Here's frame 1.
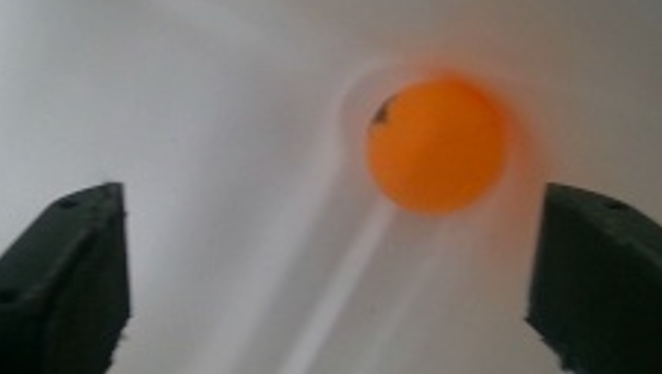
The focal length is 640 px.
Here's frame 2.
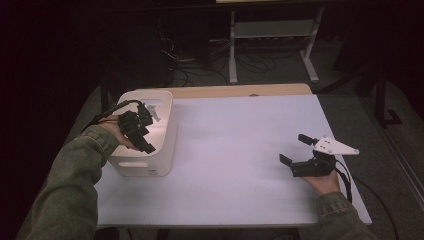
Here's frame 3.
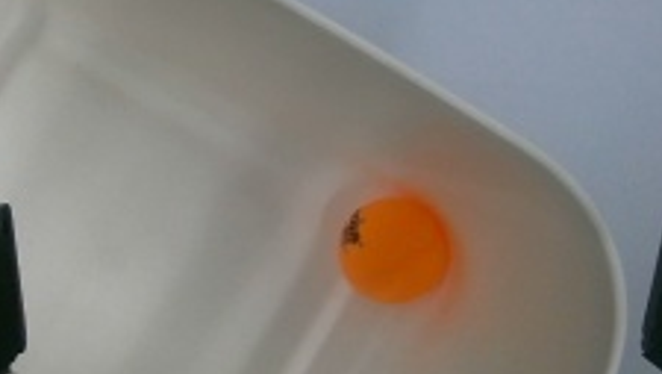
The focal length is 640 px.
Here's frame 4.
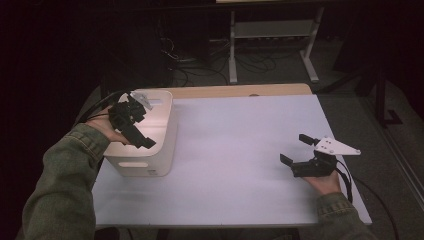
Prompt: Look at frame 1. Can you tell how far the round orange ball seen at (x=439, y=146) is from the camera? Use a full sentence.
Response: The round orange ball seen at (x=439, y=146) has a depth from the camera of 217mm.

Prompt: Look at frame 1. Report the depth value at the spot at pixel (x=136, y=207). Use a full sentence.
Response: From the lens, the spot at pixel (x=136, y=207) is about 224mm away.

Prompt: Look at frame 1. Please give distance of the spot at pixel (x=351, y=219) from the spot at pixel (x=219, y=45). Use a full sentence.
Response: The estimated distance from the spot at pixel (x=219, y=45) to the spot at pixel (x=351, y=219) is 76mm.

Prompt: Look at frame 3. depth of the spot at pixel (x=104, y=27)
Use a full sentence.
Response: As far as I can tell, the spot at pixel (x=104, y=27) is 271mm from the camera.

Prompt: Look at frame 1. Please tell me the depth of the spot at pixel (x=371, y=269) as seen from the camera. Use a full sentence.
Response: From the lens, the spot at pixel (x=371, y=269) is about 228mm away.

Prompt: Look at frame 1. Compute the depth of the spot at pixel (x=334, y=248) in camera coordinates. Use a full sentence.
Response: Measured from the camera, the spot at pixel (x=334, y=248) is 226mm away.

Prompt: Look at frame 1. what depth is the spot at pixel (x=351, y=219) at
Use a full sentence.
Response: The spot at pixel (x=351, y=219) is at a depth of 225mm.

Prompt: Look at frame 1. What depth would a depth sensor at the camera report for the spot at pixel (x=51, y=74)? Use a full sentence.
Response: The spot at pixel (x=51, y=74) is at a depth of 219mm.

